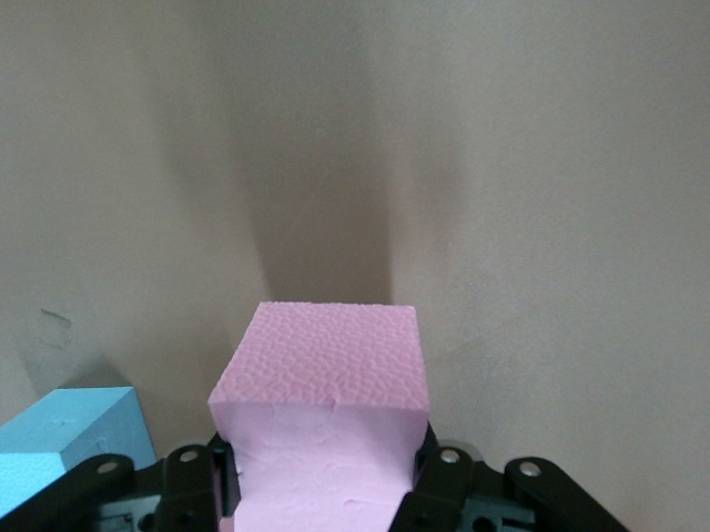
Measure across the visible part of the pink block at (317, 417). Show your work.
Real span ≈ 5.9 cm
Edge pixels: (213, 417), (427, 417)
Span in the image = 427 − 213 = 214 px
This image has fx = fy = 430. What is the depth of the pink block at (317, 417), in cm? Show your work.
Depth = focal length × real span ÷ span in the image = 430 × 5.9 ÷ 214 = 11.9 cm
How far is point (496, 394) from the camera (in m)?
0.234
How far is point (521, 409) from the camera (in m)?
0.235
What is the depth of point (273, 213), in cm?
22.1
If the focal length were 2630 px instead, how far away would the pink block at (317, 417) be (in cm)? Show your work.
Depth = focal length × real span ÷ span in the image = 2630 × 5.9 ÷ 214 = 72.5 cm
